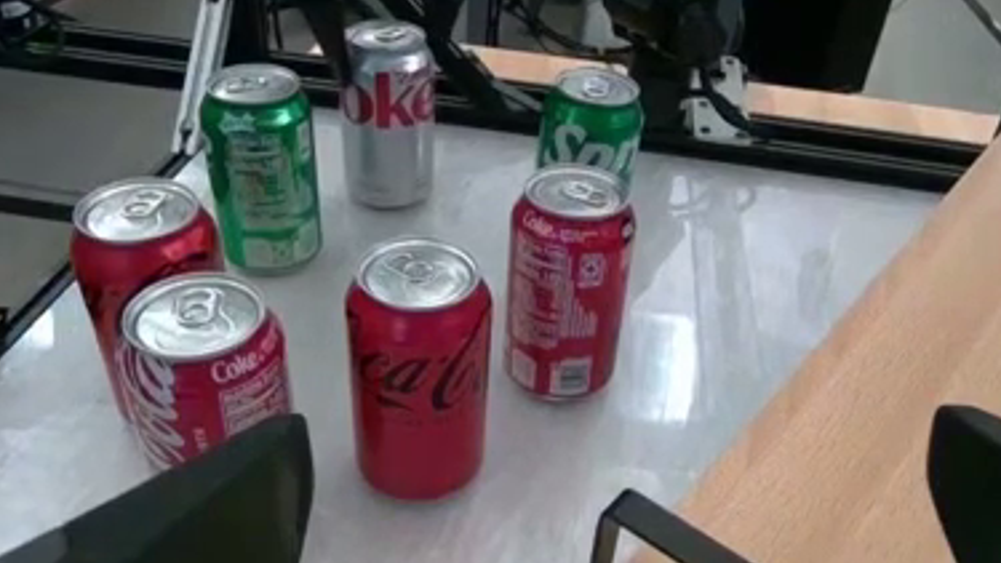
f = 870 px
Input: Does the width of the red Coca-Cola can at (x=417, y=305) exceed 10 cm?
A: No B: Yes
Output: A: No
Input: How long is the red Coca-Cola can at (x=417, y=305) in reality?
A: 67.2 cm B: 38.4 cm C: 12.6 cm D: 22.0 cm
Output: C: 12.6 cm
